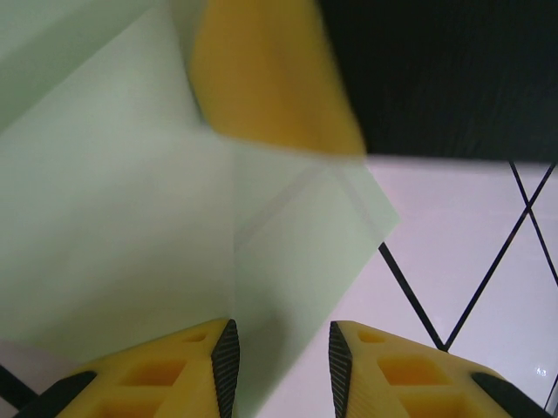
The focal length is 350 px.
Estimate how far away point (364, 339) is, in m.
0.08
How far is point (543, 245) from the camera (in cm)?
19.7
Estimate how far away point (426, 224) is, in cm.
14.1
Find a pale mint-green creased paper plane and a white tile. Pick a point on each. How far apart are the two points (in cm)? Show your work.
Pale mint-green creased paper plane: at (150, 225), depth ≈ 8.5 cm
White tile: at (508, 334), depth ≈ 17.6 cm
Gap across the image ≈ 16.2 cm
Depth gap = 17.6 - 8.5 = 9.1 cm
Straight-line distance = √(gap across the image² + depth gap²) = √(16.2² + 9.1²) = 18.6 cm
